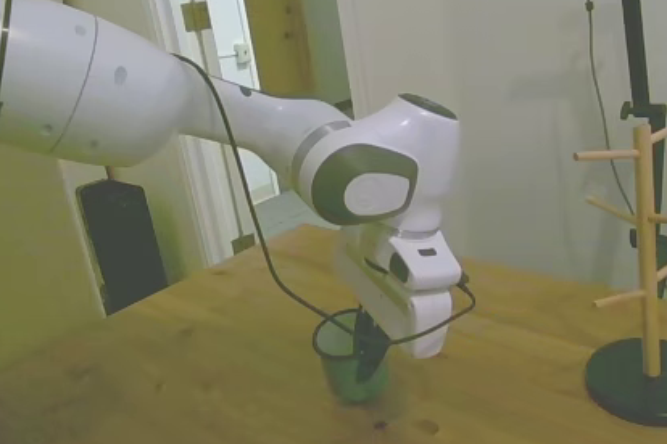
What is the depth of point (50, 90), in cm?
41.9
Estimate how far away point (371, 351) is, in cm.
73.3
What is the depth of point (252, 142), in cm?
65.5
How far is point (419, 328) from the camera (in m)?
0.640
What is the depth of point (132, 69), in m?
0.451
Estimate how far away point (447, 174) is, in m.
0.656
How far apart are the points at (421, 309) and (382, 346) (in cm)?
13.0
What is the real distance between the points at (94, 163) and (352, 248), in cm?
35.5
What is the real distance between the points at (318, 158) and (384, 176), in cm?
6.4
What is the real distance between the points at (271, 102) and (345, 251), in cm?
21.8
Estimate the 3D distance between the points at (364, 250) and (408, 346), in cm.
11.0
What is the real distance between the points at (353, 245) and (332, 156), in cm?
20.8
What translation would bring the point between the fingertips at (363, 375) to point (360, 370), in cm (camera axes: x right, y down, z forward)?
-0.3, -1.1, -1.4
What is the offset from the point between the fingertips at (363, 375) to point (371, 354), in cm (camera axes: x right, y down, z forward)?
1.1, -3.5, -3.1
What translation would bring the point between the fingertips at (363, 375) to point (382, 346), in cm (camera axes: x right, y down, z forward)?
2.4, -4.4, -2.9
